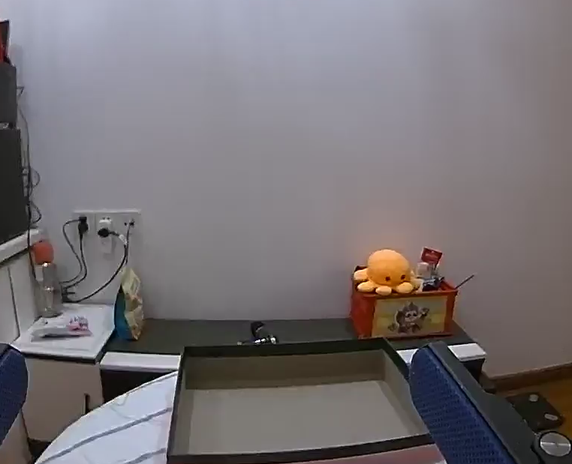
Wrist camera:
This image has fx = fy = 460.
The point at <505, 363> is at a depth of 1.77 metres.
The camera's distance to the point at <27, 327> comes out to 1.33 metres.
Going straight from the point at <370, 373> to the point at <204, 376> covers 0.23 metres.
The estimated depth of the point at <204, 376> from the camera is 0.59 metres.
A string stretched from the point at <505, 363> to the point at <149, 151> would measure 1.66 metres.
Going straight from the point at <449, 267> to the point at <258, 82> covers 0.96 metres.
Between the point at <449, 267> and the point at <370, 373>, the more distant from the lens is the point at <449, 267>.
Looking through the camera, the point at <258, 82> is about 1.47 metres away.
